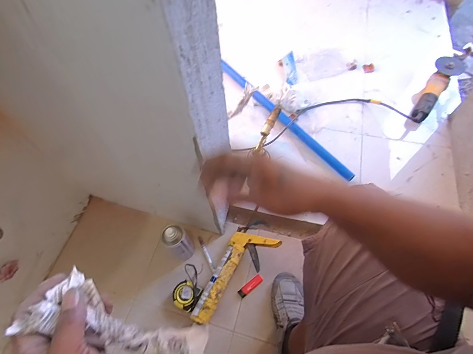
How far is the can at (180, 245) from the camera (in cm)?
78.3
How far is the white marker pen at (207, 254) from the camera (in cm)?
85.4
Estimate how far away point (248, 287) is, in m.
0.80
